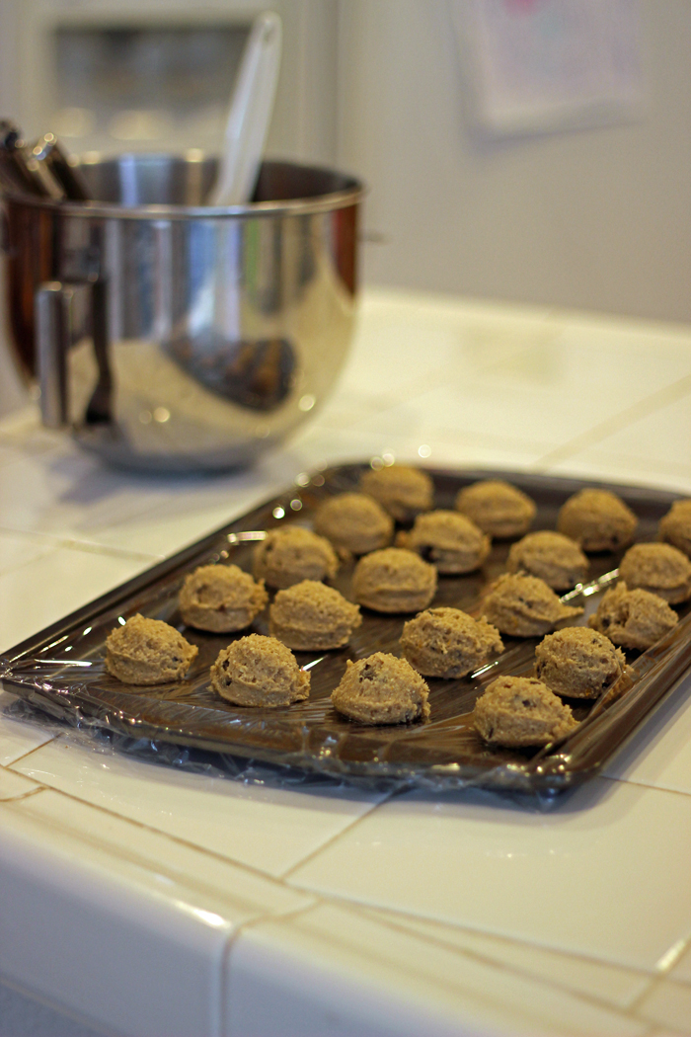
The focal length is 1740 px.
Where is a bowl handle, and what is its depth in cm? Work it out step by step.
Pixel: (53, 350)
Edges: (53, 281), (54, 428)
Apparent size = √((54 − 53)² + (428 − 281)²) = 147 px
True size ≈ 8.2 cm
Distance from the camera = focal length × true size / apparent size = 1740 × 8.2 / 147 = 97.1 cm
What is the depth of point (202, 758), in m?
0.73
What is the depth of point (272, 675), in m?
0.75
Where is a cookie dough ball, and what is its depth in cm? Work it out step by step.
Pixel: (448, 643)
Edges: (401, 642), (502, 645)
Apparent size = √((502 − 401)² + (645 − 642)²) = 101 px
True size ≈ 4.5 cm
Distance from the camera = focal length × true size / apparent size = 1740 × 4.5 / 101 = 77.5 cm
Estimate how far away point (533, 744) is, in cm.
71.5
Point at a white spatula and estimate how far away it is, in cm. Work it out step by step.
Pixel: (249, 113)
Edges: (228, 204), (271, 12)
Apparent size = √((271 − 228)² + (204 − 12)²) = 197 px
True size ≈ 11.9 cm
Distance from the camera = focal length × true size / apparent size = 1740 × 11.9 / 197 = 105.1 cm
